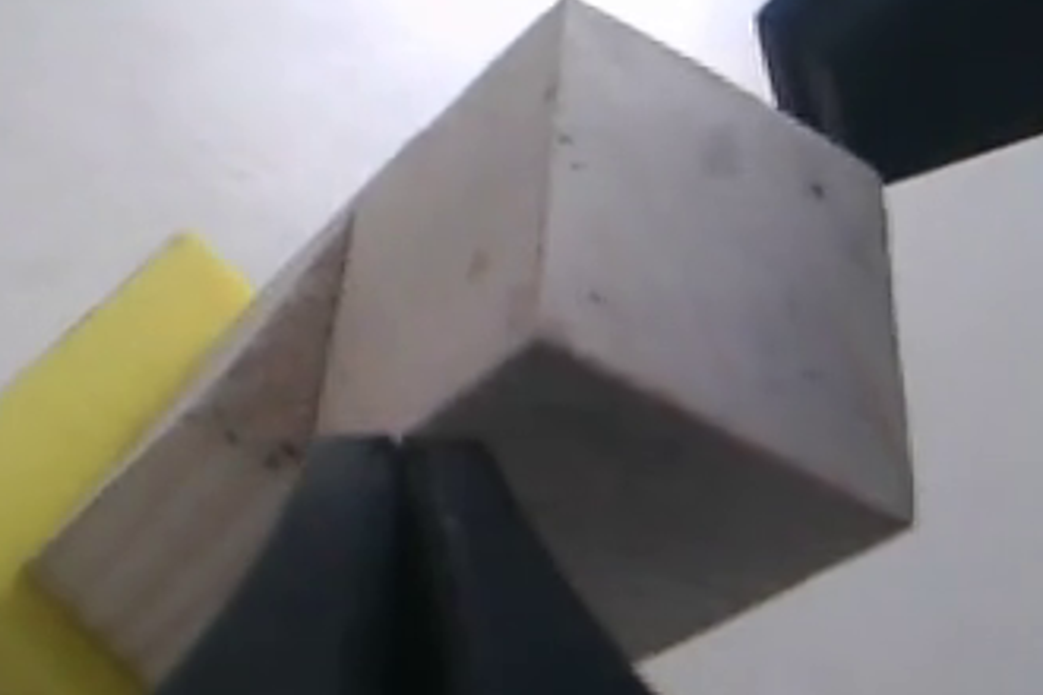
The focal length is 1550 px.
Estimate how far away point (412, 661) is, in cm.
9.9
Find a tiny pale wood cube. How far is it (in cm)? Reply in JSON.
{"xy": [624, 279], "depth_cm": 11.8}
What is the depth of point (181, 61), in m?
0.43
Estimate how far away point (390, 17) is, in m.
0.49
